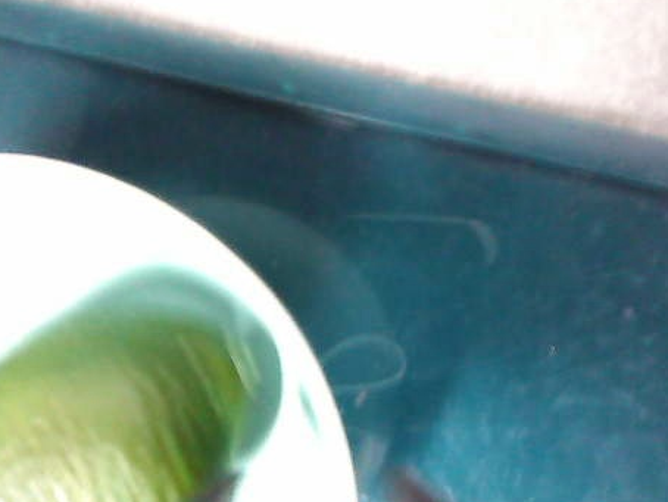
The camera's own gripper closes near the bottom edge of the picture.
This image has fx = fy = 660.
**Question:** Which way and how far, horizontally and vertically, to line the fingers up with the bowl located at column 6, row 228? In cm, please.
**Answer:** left 5.8 cm, up 4.5 cm

